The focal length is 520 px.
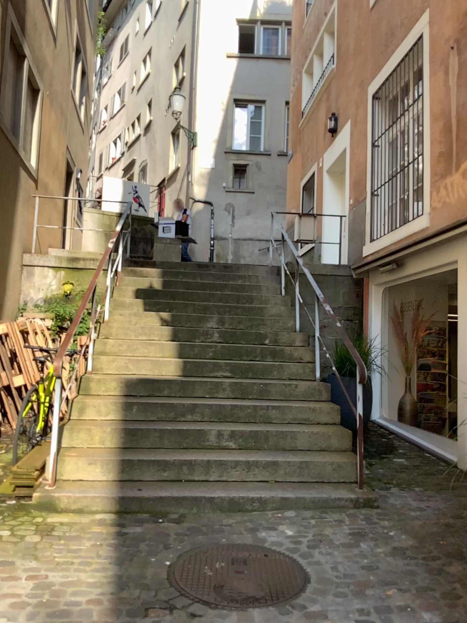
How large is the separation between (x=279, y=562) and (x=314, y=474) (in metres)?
1.20

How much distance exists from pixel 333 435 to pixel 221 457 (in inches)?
39.3

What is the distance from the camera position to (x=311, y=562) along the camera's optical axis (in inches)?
111

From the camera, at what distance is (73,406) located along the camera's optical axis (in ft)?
14.8

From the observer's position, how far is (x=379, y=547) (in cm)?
298

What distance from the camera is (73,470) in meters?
3.77

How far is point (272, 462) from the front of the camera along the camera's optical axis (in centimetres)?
403

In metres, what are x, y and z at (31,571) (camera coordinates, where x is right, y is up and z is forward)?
(-1.02, -1.32, 2.60)

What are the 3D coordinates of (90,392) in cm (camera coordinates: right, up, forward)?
(-134, -76, 477)

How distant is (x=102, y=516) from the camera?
330 cm

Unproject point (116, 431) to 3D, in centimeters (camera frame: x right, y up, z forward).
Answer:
(-96, -99, 421)

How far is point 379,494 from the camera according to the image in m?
3.88

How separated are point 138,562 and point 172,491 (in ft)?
2.90

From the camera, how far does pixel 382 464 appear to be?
463cm

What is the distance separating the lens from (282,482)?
3877 millimetres
